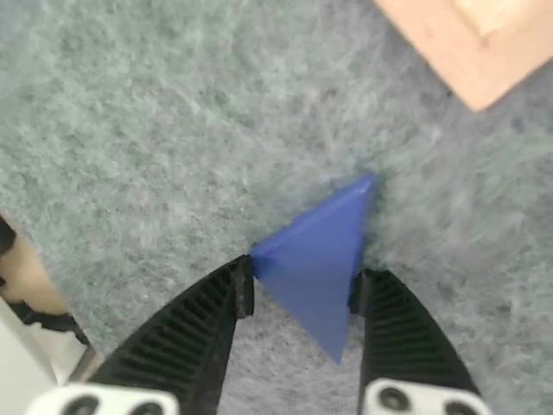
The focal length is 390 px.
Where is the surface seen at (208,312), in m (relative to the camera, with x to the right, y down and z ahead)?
(-0.019, 0.027, 0.099)

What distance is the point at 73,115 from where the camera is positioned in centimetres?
11.1

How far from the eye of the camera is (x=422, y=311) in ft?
0.33

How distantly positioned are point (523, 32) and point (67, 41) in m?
0.11

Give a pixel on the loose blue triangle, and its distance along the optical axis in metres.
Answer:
(320, 254), 0.109 metres

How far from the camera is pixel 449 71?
0.267ft

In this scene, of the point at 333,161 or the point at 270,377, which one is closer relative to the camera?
the point at 333,161

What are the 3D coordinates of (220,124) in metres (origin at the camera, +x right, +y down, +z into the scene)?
(-0.017, -0.023, 0.105)

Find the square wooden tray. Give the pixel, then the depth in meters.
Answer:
(449, 52), 0.080 meters

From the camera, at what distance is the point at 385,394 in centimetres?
7.5

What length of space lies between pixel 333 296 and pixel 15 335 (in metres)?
0.10

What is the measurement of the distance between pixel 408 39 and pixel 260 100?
0.04 metres

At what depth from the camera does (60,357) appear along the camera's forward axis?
0.15 meters

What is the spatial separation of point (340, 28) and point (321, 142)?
0.090ft

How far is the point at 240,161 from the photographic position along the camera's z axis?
109 mm

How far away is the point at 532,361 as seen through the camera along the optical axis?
12.8 centimetres

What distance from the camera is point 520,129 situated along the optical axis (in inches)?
3.68

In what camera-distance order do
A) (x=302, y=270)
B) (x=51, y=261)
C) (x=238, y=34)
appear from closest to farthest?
1. (x=238, y=34)
2. (x=302, y=270)
3. (x=51, y=261)

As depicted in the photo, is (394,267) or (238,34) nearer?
(238,34)
